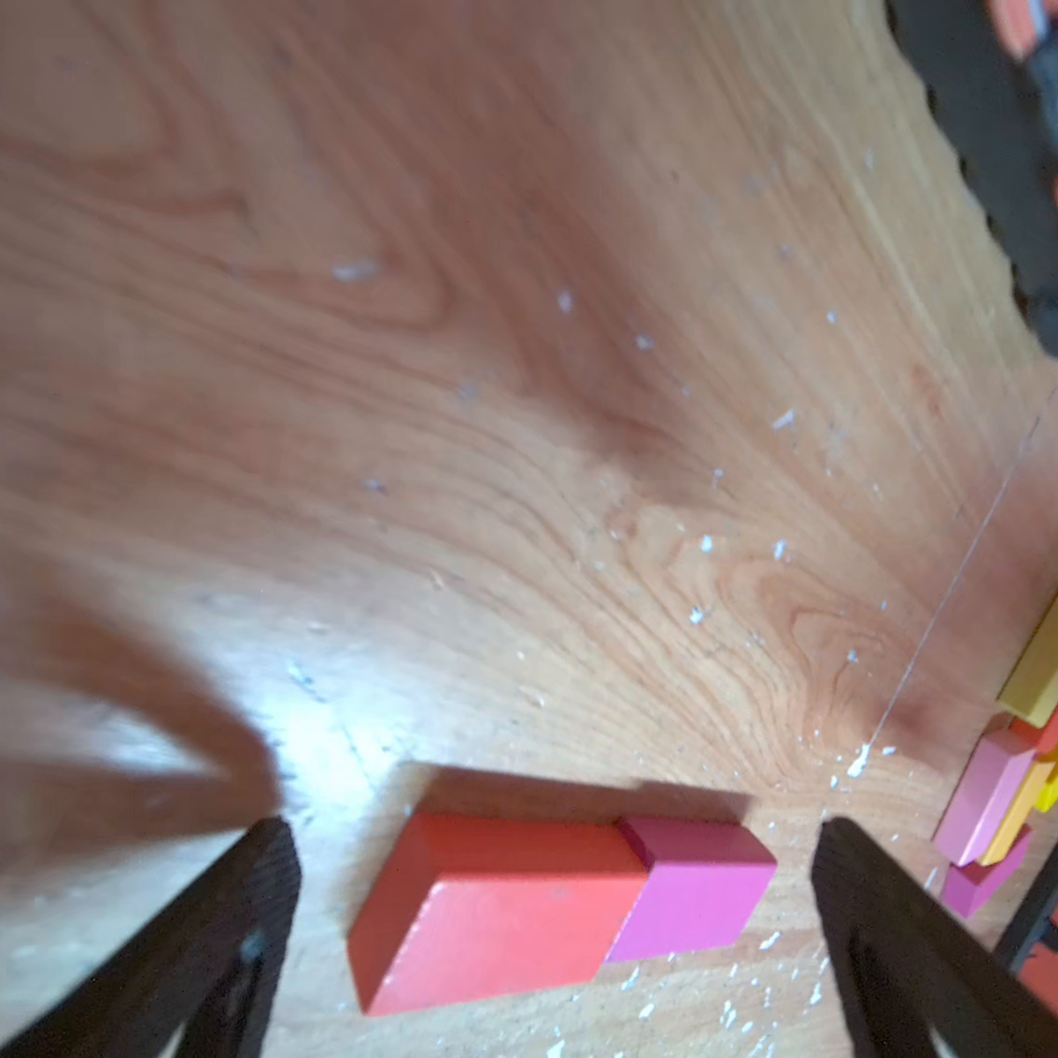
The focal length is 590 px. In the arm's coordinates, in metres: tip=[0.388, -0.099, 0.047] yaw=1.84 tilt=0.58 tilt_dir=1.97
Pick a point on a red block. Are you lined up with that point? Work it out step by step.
Red block: pixel (498, 905)
Going straight down, the gripper lands at: (475, 737)
Error right in the picture ~ -0.003 m
Error up in the picture ~ -0.028 m
Picture right, in the arm's axes = (cos(yaw), sin(yaw)) = (cos(1.84), sin(1.84)) = (-0.266, 0.964)
Picture up, in the arm's axes = (-sin(yaw), cos(yaw)) = (-0.964, -0.266)
Move = error right * picture right + error up * picture up = -0.003 * (-0.266, 0.964) + (-0.028) * (-0.964, -0.266) = (0.028, 0.005) m
Goal = tip + move = (0.388, -0.099) + (0.028, 0.005) = (0.416, -0.094) m
Distance to move = sqrt(0.028**2 + 0.005**2) = 0.028 m
Lined up (within 0.02 m)? 0.028 >= 0.02, so no
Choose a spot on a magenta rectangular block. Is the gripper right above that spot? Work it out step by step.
Magenta rectangular block: pixel (997, 765)
Going straight down, the gripper lands at: (475, 737)
Error right in the picture ~ 0.254 m
Error up in the picture ~ -0.129 m
Picture right, in the arm's axes = (cos(yaw), sin(yaw)) = (cos(1.84), sin(1.84)) = (-0.266, 0.964)
Picture up, in the arm's axes = (-sin(yaw), cos(yaw)) = (-0.964, -0.266)
Move = error right * picture right + error up * picture up = 0.254 * (-0.266, 0.964) + (-0.129) * (-0.964, -0.266) = (0.057, 0.279) m
Goal = tip + move = (0.388, -0.099) + (0.057, 0.279) = (0.445, 0.180) m
Distance to move = sqrt(0.057**2 + 0.279**2) = 0.285 m
Lined up (within 0.02 m)? 0.285 >= 0.02, so no
